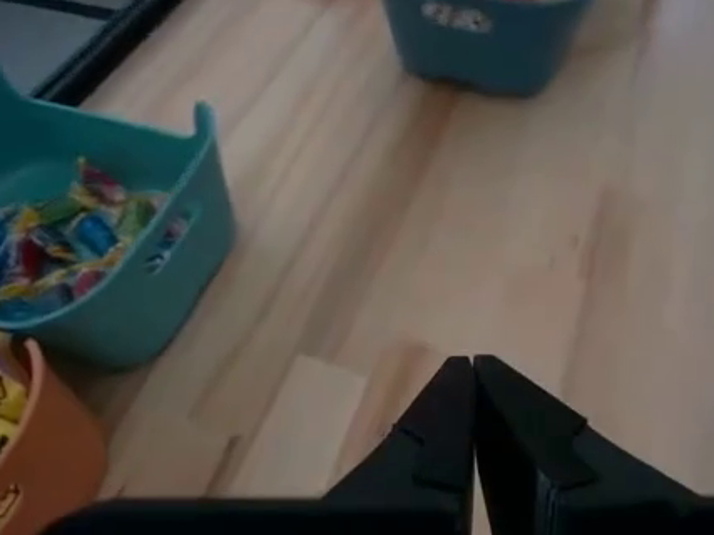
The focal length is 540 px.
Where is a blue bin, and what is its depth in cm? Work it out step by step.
Location: (487, 42)
Endpoints: (393, 39), (571, 39)
Apparent size = 571 - 393 = 178 px
Real size ≈ 12.1 cm
Depth = focal length * real size / apparent size = 540 * 12.1 / 178 = 36.7 cm
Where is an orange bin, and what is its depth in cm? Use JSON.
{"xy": [52, 460], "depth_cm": 21.3}
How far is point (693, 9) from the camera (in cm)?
43.2
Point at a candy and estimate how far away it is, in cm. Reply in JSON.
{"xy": [89, 229], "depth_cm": 32.4}
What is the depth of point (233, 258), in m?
0.32
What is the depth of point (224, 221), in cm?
30.7
